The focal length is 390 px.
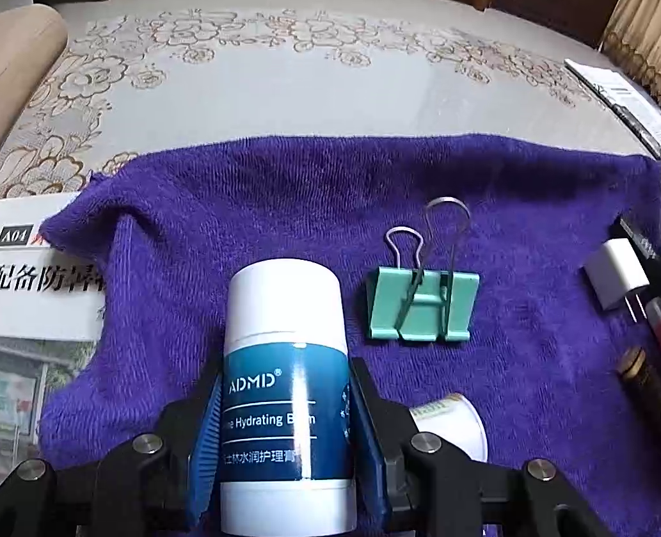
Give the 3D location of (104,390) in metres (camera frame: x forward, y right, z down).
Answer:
(0.087, -0.058, 0.032)

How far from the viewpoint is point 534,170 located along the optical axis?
0.186 metres

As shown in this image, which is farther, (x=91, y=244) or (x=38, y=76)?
(x=38, y=76)

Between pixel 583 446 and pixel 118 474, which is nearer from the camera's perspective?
pixel 118 474

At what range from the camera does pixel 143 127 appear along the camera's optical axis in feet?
0.639

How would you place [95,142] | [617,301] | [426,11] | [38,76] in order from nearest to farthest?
[617,301]
[95,142]
[38,76]
[426,11]

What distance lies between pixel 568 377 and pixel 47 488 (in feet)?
0.618

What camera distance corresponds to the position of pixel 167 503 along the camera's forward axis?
0.195 ft

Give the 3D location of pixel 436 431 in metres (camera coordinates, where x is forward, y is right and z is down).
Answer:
(0.103, 0.031, 0.046)

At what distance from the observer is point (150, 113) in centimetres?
20.2

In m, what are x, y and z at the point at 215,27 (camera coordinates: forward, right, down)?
(0.272, -0.089, -0.201)

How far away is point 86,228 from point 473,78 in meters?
0.305

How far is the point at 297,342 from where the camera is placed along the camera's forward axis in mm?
96

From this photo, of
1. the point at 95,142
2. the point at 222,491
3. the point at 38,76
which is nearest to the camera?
the point at 222,491

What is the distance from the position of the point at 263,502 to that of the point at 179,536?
4.4cm

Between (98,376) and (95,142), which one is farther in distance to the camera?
(95,142)

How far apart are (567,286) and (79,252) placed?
8.70 inches

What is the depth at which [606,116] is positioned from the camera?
0.326 m

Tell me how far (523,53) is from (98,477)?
1.605 ft

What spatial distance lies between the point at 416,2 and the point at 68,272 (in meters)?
1.925

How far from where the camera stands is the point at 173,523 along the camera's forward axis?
0.059 meters

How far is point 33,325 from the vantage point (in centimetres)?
12.6

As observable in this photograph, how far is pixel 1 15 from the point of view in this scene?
19.1 centimetres
